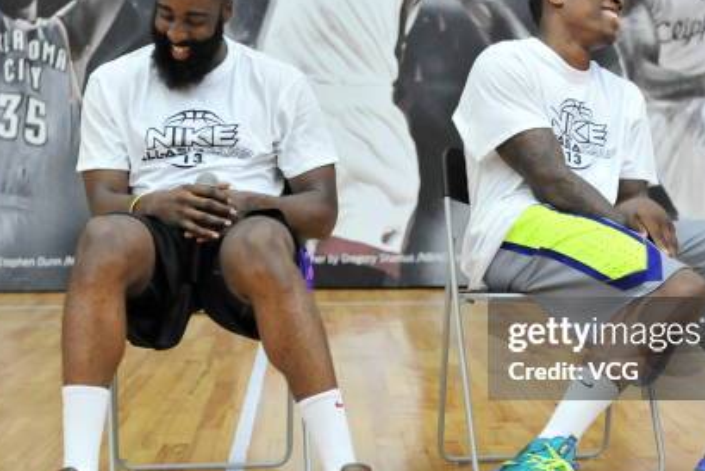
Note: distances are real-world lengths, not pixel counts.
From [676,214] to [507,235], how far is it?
5.55 m

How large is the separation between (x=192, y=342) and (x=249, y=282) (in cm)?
342

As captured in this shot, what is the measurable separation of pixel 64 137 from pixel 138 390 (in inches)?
151

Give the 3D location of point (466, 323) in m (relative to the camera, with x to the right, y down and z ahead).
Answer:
(0.55, 0.43, 7.23)

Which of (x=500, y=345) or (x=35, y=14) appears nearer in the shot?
(x=500, y=345)

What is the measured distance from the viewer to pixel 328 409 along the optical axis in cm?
312

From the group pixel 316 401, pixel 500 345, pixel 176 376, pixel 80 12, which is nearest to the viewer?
pixel 316 401

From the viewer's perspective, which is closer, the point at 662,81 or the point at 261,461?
the point at 261,461

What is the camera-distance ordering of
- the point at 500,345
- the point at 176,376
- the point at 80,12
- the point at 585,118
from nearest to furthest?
the point at 585,118 < the point at 176,376 < the point at 500,345 < the point at 80,12

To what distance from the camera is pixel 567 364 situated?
525cm

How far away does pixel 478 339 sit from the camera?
22.3ft

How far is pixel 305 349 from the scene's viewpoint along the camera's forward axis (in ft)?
10.3

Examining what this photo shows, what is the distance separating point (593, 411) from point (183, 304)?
947 millimetres

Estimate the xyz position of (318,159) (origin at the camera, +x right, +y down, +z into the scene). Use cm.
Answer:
(-8, -18, 353)

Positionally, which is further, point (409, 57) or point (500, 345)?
point (409, 57)

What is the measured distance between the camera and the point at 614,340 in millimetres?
3404

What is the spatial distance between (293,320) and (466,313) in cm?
443

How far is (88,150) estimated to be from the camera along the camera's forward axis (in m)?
3.51

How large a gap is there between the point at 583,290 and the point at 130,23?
18.9ft

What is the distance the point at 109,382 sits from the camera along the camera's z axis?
10.3 feet

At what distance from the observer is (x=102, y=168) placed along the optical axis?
11.4 feet

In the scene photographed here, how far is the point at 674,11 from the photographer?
8838mm

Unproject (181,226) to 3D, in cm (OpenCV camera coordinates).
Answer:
(-37, -2, 327)
